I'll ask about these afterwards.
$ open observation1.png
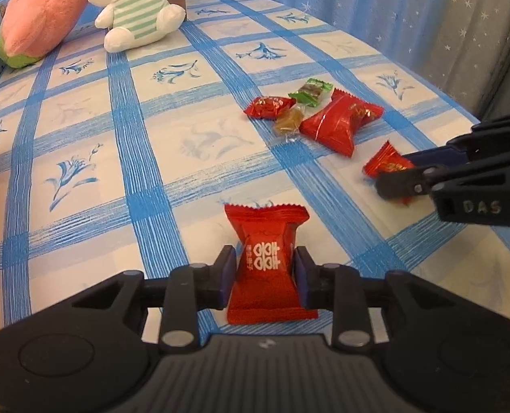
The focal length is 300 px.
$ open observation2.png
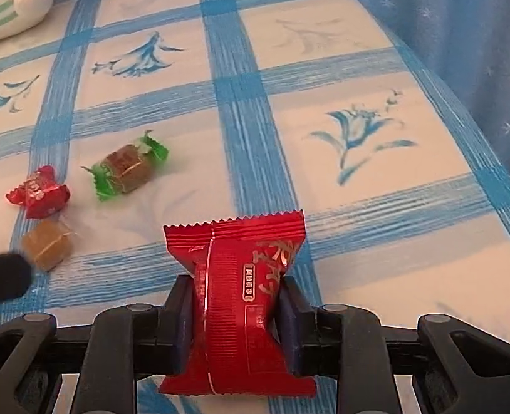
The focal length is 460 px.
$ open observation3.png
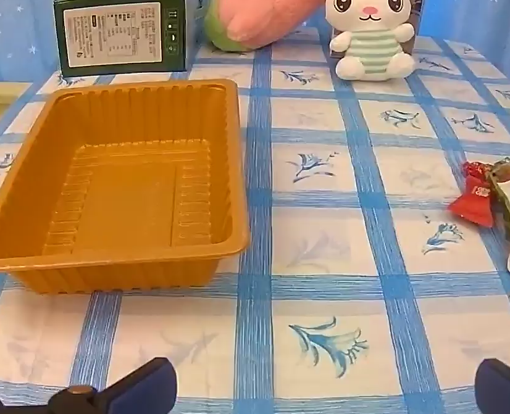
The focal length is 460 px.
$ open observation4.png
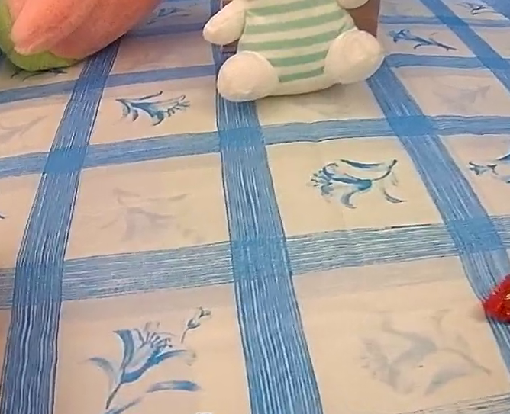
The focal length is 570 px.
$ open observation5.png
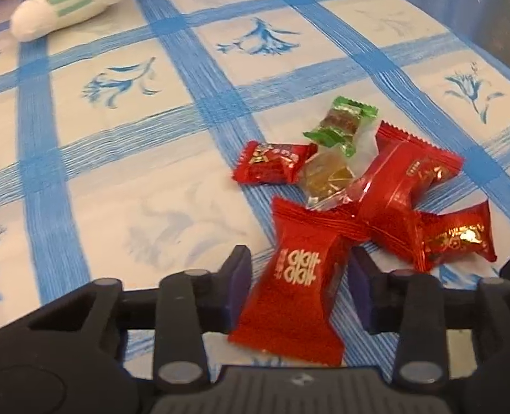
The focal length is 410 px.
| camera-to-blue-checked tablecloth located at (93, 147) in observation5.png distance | 22.9 cm |
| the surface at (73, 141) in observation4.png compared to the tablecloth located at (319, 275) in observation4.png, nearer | the tablecloth located at (319, 275) in observation4.png |
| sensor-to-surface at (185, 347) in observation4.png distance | 24.9 cm |
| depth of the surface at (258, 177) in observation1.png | 21.7 cm |
